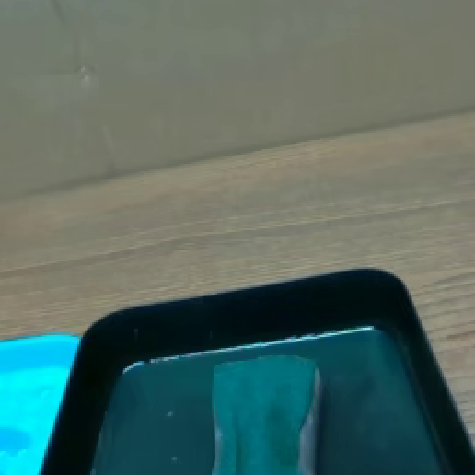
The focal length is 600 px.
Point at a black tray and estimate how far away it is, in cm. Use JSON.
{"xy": [129, 455], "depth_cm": 31.3}
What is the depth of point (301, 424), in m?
0.28
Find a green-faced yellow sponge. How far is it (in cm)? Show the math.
Location: (264, 387)
Edges: (216, 431), (315, 431)
Size in the image = 315 − 216 = 99 px
True size ≈ 4.7 cm
Distance from the camera = focal length × true size ÷ size in the image = 600 × 4.7 ÷ 99 = 28.5 cm
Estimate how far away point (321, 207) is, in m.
0.51
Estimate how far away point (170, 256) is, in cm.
49.0
